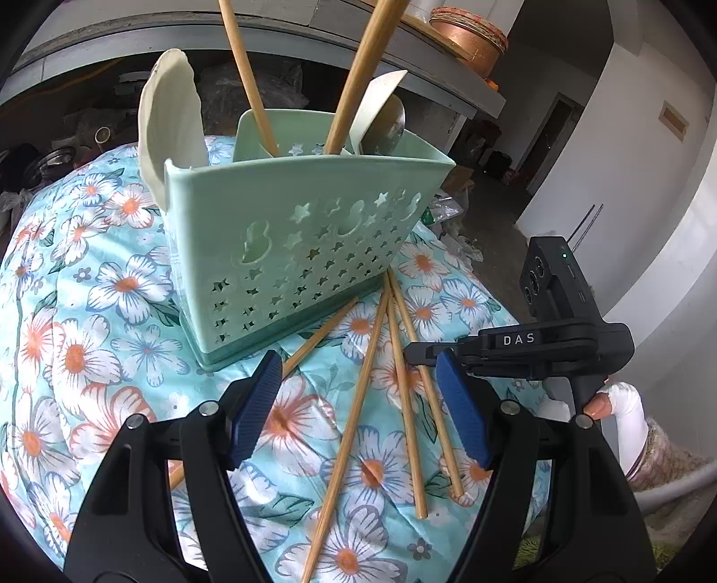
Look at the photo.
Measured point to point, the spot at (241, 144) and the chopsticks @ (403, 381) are 19.6 cm apart.
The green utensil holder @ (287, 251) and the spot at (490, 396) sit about 11.0 cm from each other.
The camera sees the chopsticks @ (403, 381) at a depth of 20.1 cm.
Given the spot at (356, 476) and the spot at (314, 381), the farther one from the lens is the spot at (314, 381).
